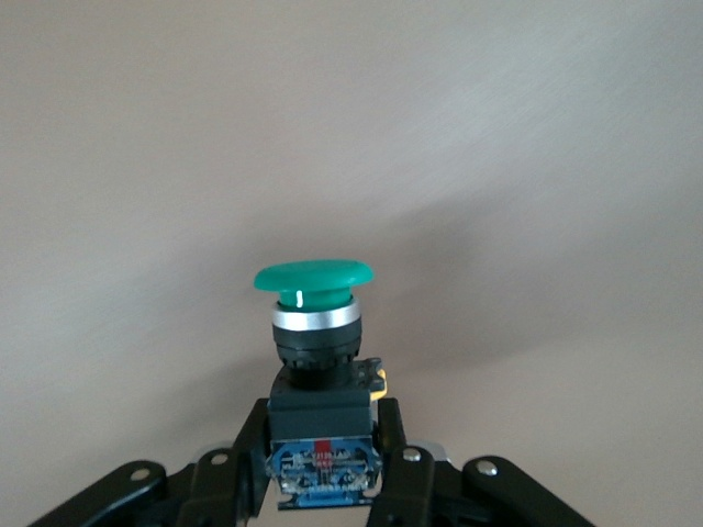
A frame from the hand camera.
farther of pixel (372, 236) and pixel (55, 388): Pixel (55, 388).
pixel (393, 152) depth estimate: 195 mm.
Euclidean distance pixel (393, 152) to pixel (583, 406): 154 mm.
